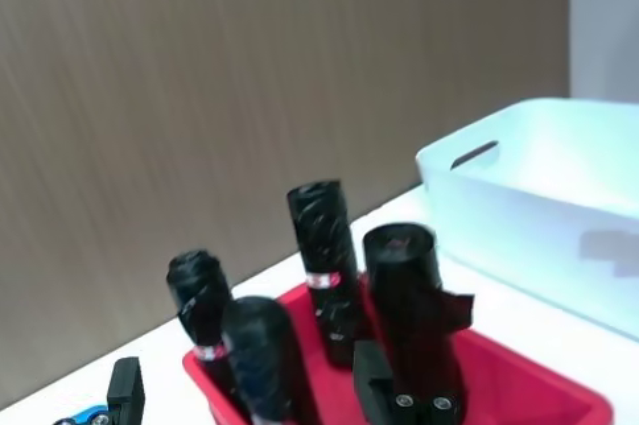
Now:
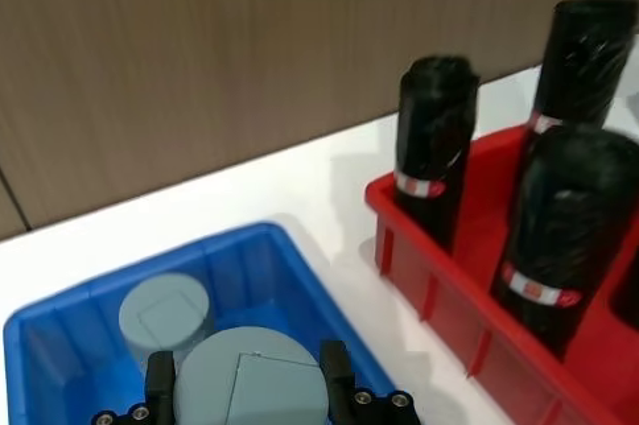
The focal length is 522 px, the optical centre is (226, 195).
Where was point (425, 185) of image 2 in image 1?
[210, 349]
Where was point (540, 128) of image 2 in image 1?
[310, 282]
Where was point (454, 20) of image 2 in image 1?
[278, 193]
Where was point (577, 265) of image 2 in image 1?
[277, 401]
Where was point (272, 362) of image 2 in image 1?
out of view
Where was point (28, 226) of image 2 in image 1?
out of view
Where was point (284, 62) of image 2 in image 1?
[137, 256]
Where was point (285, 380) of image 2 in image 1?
out of view
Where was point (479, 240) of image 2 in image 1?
hidden
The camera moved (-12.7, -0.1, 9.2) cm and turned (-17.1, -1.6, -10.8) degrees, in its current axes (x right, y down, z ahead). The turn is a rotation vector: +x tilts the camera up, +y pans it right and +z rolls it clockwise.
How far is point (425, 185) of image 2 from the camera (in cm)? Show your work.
In image 1: (210, 349)
Lens distortion: small
Without the rotation = (210, 349) rotated by (17.1, 1.6, 10.8) degrees = (212, 186)
Disparity in x = 212 - 425 = -213 px
Pixels from centre = 212 - 226 = -14 px
Depth = (focal length × move right - pixels from centre × move ahead) / disparity = (522 × (-12.7) - (-14) × 9.2) / (-213) = (-6629.4 - (-128.8)) / (-213) = -6500.6 / (-213) = 30.5 cm
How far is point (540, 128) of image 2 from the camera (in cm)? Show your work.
In image 1: (310, 282)
Lens distortion: small
Without the rotation = (310, 282) rotated by (17.1, 1.6, 10.8) degrees = (321, 142)
Disparity in x = 321 - 540 = -219 px
Pixels from centre = 321 - 226 = 95 px
Depth = (focal length × move right - pixels from centre × move ahead) / disparity = (522 × (-12.7) - 95 × 9.2) / (-219) = (-6629.4 - 874) / (-219) = -7503.4 / (-219) = 34.3 cm
